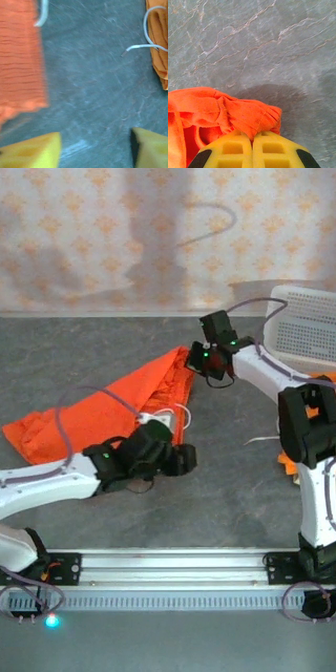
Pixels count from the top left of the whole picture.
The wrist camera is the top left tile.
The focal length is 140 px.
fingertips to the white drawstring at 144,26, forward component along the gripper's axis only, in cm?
27.6 centimeters
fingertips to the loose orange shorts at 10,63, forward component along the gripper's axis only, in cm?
7.8 centimeters
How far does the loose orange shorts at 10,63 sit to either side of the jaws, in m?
left 0.095 meters
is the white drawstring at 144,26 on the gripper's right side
yes
